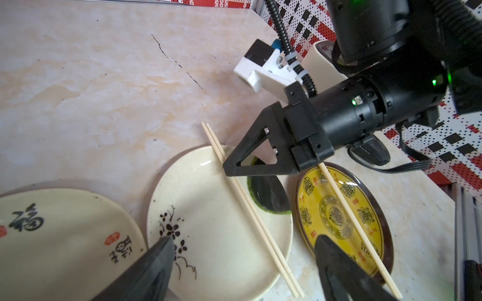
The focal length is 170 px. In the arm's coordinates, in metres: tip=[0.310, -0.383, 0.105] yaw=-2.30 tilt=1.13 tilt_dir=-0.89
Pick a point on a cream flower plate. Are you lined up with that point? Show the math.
Cream flower plate: at (209, 235)
Going straight down, the gripper lands at: (213, 260)
Offset right in the picture: about -0.007 m
Offset up in the picture: about 0.020 m
Picture right, in the arm's axes = (cos(yaw), sin(yaw)) = (cos(-2.30), sin(-2.30)) = (-0.666, -0.746)
Picture up, in the arm's axes = (-sin(yaw), cos(yaw)) = (0.746, -0.666)
Move = offset right * picture right + offset up * picture up = -0.007 * (-0.666, -0.746) + 0.020 * (0.746, -0.666) = (0.020, -0.008) m
Goal = tip + move = (0.310, -0.383) + (0.020, -0.008) = (0.330, -0.391) m
Length of the move = sqrt(0.020^2 + (-0.008)^2) = 0.022 m
Lined up (within 0.02 m)? 0.022 >= 0.02, so no
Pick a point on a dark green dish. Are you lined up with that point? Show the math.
Dark green dish: at (268, 192)
Going straight down, the gripper lands at: (213, 260)
Offset right in the picture: about 0.061 m
Offset up in the picture: about 0.069 m
Picture right, in the arm's axes = (cos(yaw), sin(yaw)) = (cos(-2.30), sin(-2.30)) = (-0.666, -0.746)
Picture up, in the arm's axes = (-sin(yaw), cos(yaw)) = (0.746, -0.666)
Move = offset right * picture right + offset up * picture up = 0.061 * (-0.666, -0.746) + 0.069 * (0.746, -0.666) = (0.011, -0.091) m
Goal = tip + move = (0.310, -0.383) + (0.011, -0.091) = (0.321, -0.474) m
Length of the move = sqrt(0.011^2 + (-0.091)^2) = 0.092 m
Lined up (within 0.02 m)? 0.092 >= 0.02, so no
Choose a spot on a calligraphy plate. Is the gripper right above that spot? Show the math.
Calligraphy plate: at (51, 235)
Going straight down, the gripper lands at: (213, 260)
Offset right in the picture: about -0.130 m
Offset up in the picture: about 0.012 m
Picture right, in the arm's axes = (cos(yaw), sin(yaw)) = (cos(-2.30), sin(-2.30)) = (-0.666, -0.746)
Picture up, in the arm's axes = (-sin(yaw), cos(yaw)) = (0.746, -0.666)
Move = offset right * picture right + offset up * picture up = -0.130 * (-0.666, -0.746) + 0.012 * (0.746, -0.666) = (0.096, 0.089) m
Goal = tip + move = (0.310, -0.383) + (0.096, 0.089) = (0.406, -0.294) m
Length of the move = sqrt(0.096^2 + 0.089^2) = 0.131 m
Lined up (within 0.02 m)? 0.131 >= 0.02, so no
